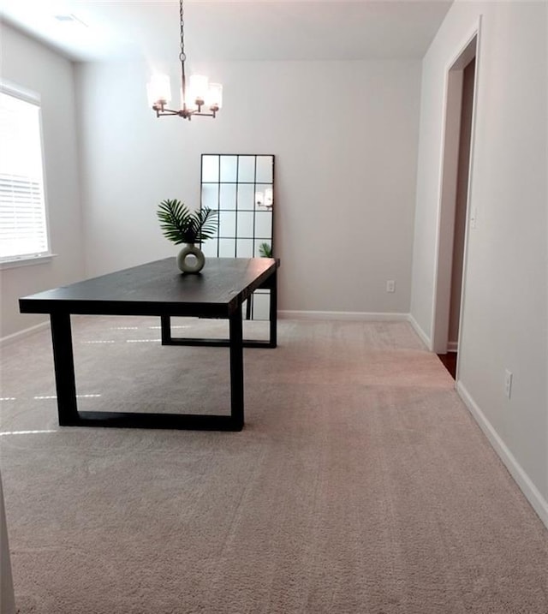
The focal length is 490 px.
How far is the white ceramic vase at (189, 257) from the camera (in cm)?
314.3
